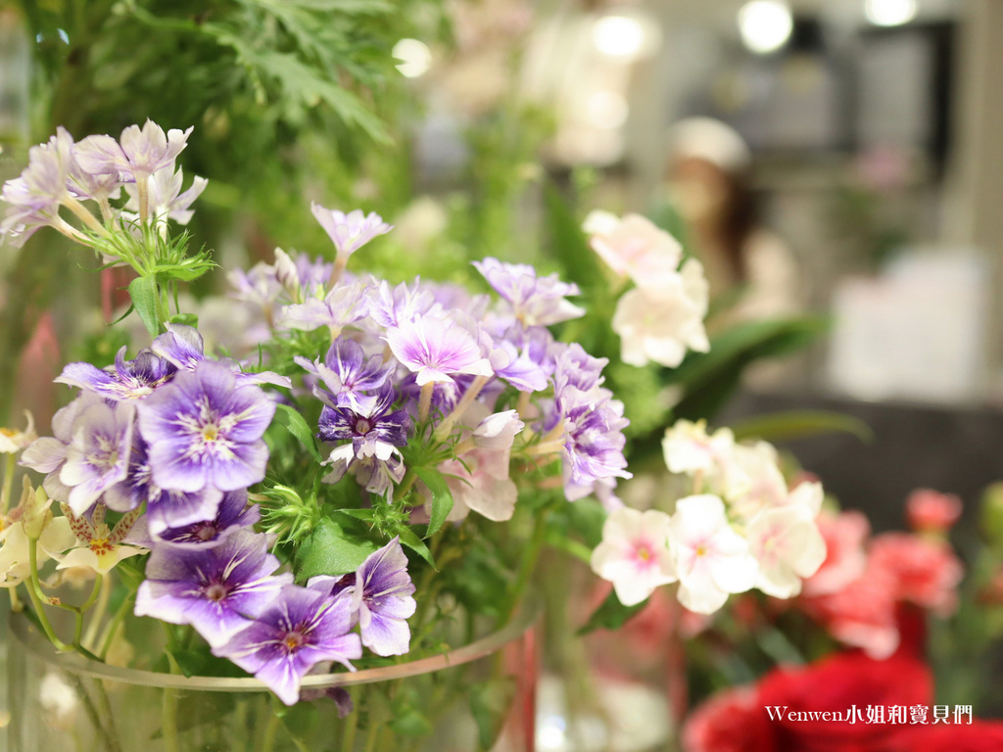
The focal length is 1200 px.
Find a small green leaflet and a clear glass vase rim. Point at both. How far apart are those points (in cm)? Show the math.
Small green leaflet: pixel (437, 497), depth ≈ 21.5 cm
Clear glass vase rim: pixel (254, 684), depth ≈ 21.2 cm
Difference across the image ≈ 4.6 cm
Depth difference = 21.5 - 21.2 = 0.3 cm
Distance = √(difference across the image² + depth difference²) = √(4.6² + 0.3²) = 4.6 cm
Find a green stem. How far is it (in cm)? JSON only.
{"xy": [529, 560], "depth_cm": 26.5}
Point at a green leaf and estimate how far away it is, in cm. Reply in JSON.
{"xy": [800, 425], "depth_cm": 34.0}
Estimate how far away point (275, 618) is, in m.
0.201
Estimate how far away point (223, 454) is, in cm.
19.7
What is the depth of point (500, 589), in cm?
25.7
